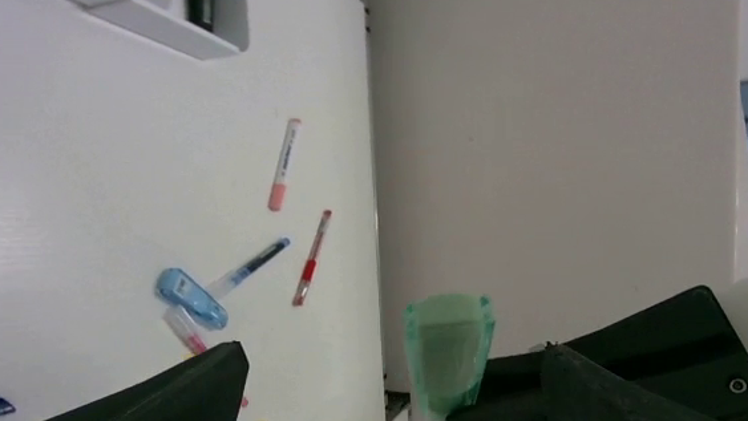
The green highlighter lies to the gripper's right.
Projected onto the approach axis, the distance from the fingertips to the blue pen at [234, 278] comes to 10.4 inches.
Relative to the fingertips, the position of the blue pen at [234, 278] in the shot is higher.
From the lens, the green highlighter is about 6.0 inches away.
